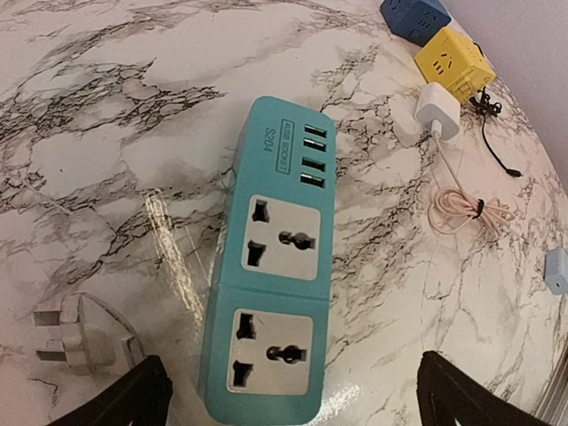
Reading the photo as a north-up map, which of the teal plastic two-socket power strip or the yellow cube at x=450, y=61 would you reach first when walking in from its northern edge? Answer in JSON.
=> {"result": "the yellow cube"}
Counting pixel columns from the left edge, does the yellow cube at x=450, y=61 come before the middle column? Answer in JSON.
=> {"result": "no"}
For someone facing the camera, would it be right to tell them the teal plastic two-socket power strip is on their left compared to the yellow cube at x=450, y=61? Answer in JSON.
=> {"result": "no"}
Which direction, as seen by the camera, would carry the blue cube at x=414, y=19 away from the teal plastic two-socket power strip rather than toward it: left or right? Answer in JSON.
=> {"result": "right"}
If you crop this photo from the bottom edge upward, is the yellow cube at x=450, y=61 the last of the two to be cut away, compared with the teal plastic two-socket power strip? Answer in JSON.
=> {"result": "yes"}
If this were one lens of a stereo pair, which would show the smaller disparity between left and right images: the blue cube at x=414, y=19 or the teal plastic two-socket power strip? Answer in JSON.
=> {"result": "the blue cube"}
